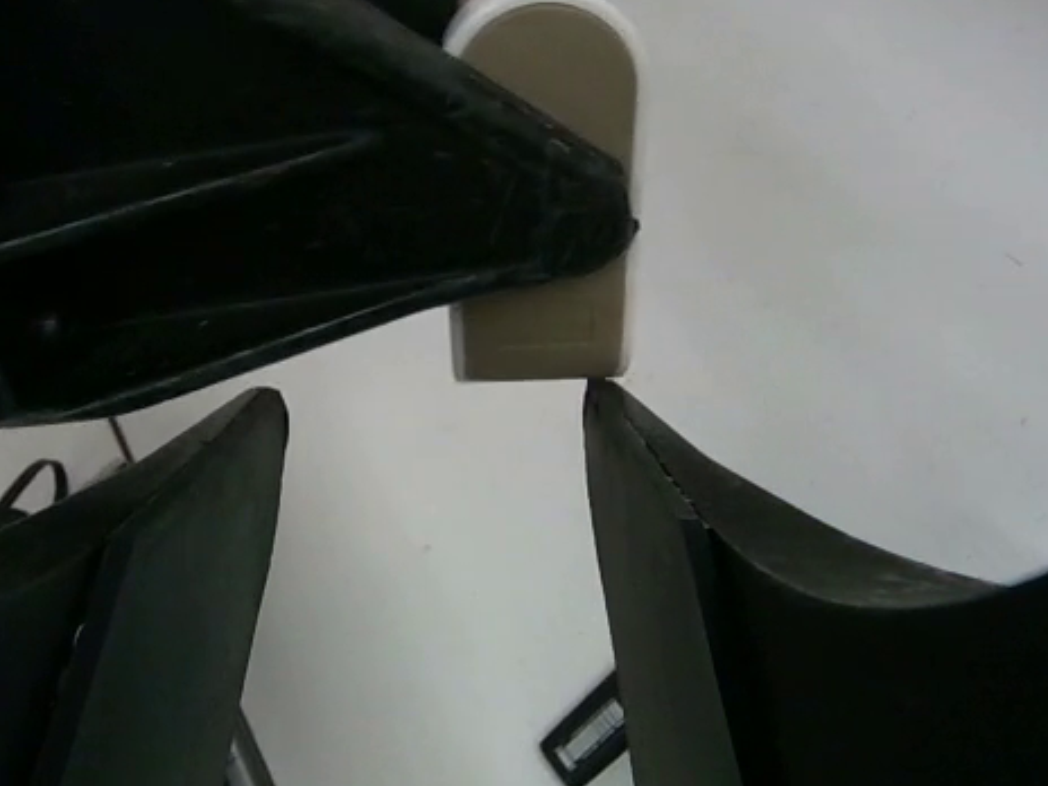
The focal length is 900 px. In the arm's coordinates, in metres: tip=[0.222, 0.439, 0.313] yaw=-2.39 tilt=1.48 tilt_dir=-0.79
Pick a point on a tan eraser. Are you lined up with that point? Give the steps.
Tan eraser: at (538, 28)
Where the gripper would land if lowered straight down: (433, 403)
Gap right in the picture: about 0.032 m
Gap up in the picture: about 0.019 m
Picture right, in the arm's axes = (cos(yaw), sin(yaw)) = (cos(-2.39), sin(-2.39)) = (-0.731, -0.683)
Picture up, in the arm's axes = (-sin(yaw), cos(yaw)) = (0.683, -0.731)
Move = gap right * picture right + gap up * picture up = 0.032 * (-0.731, -0.683) + 0.019 * (0.683, -0.731) = (-0.010, -0.036) m
New position = tip + move = (0.222, 0.439) + (-0.010, -0.036) = (0.212, 0.403) m
Length of the move = sqrt((-0.010)^2 + (-0.036)^2) = 0.037 m
Lined up (within 0.02 m)? 0.037 >= 0.02, so no
